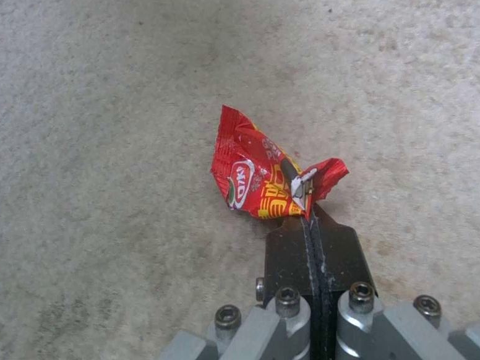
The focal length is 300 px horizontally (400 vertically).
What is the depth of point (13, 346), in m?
0.115
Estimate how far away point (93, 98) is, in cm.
17.0
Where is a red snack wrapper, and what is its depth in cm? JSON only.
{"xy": [259, 180], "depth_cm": 13.0}
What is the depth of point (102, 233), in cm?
13.4
